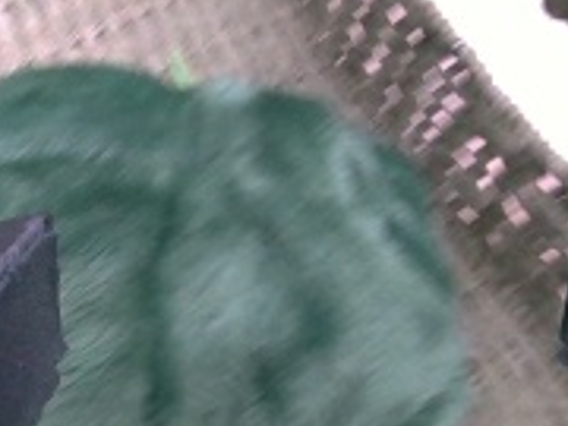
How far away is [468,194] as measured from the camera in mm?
211

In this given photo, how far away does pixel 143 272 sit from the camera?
167 mm

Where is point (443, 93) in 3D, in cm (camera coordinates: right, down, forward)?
(4.5, -3.4, 19.9)

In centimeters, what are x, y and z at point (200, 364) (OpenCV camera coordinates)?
(-2.0, 3.5, 15.8)

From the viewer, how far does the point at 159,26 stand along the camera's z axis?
0.824ft

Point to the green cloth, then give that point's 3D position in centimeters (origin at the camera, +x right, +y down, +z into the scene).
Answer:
(216, 291), at (-1.6, 1.9, 16.3)

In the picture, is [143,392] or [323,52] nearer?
[143,392]

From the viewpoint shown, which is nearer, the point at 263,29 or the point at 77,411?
the point at 77,411

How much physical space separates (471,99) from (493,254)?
0.185ft

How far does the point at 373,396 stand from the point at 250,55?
0.133 m

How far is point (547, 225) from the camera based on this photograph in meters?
0.184

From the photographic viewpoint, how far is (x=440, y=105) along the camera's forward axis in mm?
202

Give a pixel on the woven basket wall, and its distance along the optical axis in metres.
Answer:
(339, 7), 0.227 metres

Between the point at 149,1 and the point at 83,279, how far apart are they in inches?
5.14

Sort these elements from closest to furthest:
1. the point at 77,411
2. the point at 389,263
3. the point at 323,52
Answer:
1. the point at 77,411
2. the point at 389,263
3. the point at 323,52

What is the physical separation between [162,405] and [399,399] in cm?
6.1

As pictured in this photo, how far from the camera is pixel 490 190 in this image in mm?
200

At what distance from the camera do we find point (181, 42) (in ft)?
0.818

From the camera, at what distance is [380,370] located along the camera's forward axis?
0.174 meters
